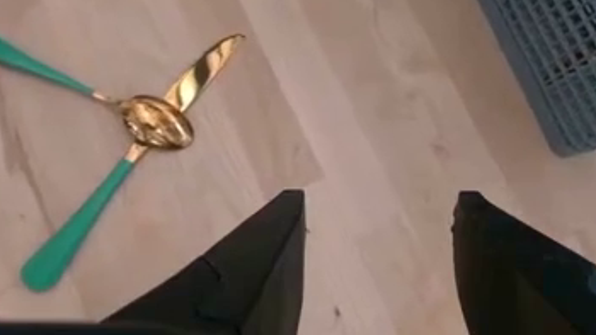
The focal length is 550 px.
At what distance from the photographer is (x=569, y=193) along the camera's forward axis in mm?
458

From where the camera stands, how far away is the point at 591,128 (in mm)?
414

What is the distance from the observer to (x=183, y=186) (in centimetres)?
40.6

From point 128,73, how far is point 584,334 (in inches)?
15.75

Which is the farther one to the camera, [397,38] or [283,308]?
[397,38]

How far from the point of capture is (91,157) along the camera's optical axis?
40.0 centimetres

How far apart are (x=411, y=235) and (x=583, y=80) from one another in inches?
6.97

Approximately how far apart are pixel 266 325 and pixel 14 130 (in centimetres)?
38.1

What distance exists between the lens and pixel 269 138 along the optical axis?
42.4 centimetres

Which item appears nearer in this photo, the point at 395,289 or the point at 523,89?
the point at 395,289

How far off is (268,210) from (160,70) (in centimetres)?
35.1

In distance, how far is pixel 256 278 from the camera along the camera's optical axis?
0.229 feet

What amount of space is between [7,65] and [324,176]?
24.5cm

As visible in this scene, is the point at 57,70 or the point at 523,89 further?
the point at 523,89

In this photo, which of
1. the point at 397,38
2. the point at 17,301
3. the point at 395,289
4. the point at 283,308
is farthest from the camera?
the point at 397,38

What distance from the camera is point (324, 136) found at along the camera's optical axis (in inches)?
17.01

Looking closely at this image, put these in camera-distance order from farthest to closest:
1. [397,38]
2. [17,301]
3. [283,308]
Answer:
[397,38]
[17,301]
[283,308]

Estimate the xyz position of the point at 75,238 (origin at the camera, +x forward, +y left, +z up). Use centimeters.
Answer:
(38.5, 14.9, -4.7)

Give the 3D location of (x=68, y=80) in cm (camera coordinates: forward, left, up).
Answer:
(40.5, 16.6, 6.4)

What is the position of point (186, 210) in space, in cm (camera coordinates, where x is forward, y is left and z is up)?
(40.3, 7.9, -3.0)

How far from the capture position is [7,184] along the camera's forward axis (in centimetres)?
38.7

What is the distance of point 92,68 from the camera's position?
0.413 meters

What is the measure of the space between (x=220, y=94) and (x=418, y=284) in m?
0.209
